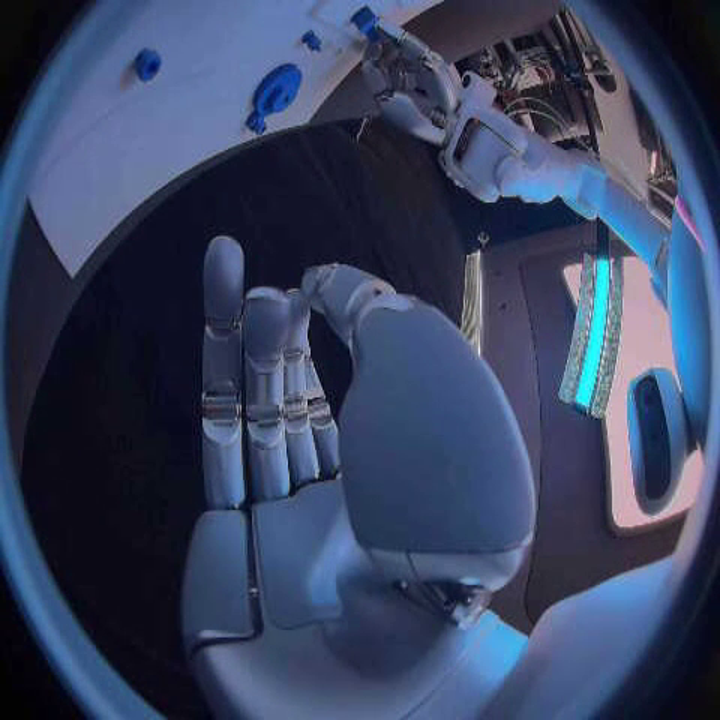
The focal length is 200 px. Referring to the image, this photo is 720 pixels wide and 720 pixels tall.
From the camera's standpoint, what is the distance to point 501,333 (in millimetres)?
1586

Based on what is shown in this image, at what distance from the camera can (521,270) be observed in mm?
1670

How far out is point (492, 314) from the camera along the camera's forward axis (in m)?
1.76

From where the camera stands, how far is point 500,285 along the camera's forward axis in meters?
1.83

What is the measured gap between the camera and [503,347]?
1.51m
